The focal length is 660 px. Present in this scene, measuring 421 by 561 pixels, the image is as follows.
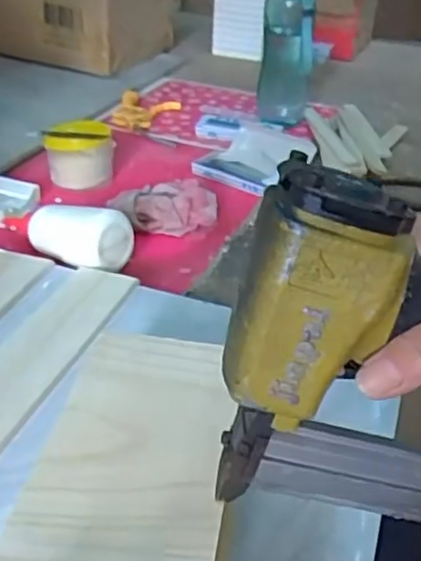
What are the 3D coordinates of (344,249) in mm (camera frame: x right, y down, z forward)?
(52, -12, 250)

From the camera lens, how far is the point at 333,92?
117.4 cm

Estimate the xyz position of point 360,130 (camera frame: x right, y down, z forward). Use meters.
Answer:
(0.234, -0.233, 1.012)

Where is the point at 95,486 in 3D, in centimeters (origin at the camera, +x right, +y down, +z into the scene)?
(-5.8, 10.5, 33.7)

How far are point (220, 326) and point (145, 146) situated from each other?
0.445 meters

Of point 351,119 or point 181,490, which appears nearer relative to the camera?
point 181,490

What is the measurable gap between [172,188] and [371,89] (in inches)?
25.42

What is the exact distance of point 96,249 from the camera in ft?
2.041

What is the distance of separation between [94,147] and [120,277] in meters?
0.253

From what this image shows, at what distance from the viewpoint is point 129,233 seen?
652 mm

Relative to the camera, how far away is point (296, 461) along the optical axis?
313 mm

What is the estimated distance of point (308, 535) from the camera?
1.272ft

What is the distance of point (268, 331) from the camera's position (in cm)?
26.5

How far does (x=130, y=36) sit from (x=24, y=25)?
0.626ft

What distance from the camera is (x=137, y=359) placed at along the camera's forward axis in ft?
1.391

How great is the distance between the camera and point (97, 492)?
0.334 metres

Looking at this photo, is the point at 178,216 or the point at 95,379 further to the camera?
the point at 178,216

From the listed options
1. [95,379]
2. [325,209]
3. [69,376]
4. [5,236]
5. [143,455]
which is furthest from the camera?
[5,236]

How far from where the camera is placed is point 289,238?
247mm

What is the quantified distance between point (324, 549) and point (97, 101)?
86.9cm

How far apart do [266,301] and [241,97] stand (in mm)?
933

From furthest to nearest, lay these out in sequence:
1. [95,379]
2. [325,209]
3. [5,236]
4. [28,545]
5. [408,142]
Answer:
[408,142]
[5,236]
[95,379]
[28,545]
[325,209]

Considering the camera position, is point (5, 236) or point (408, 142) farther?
point (408, 142)
